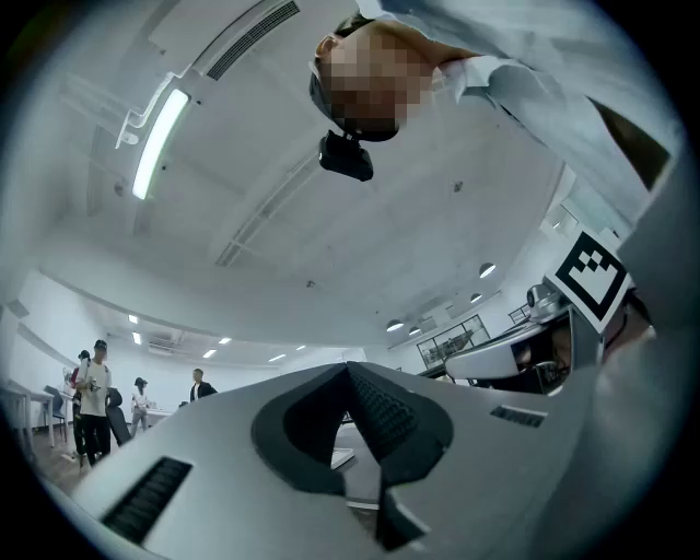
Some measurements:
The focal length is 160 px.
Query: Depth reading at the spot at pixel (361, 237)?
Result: I'd estimate 3.41 meters.
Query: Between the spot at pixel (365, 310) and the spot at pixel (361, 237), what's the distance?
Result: Just about 2.95 meters.
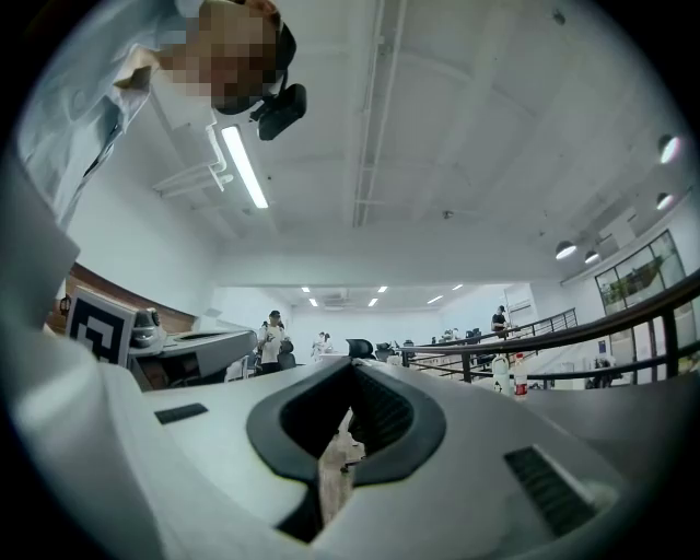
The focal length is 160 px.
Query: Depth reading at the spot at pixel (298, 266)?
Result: I'd estimate 2.96 meters.
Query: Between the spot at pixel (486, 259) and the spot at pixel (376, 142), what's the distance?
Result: Just about 3.32 meters.
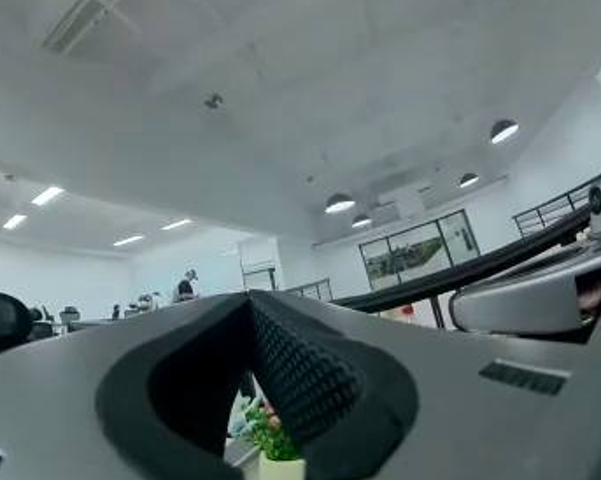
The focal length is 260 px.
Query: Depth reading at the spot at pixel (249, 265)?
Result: I'd estimate 5.77 meters.
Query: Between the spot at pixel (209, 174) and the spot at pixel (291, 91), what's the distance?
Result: Just about 1.64 meters.
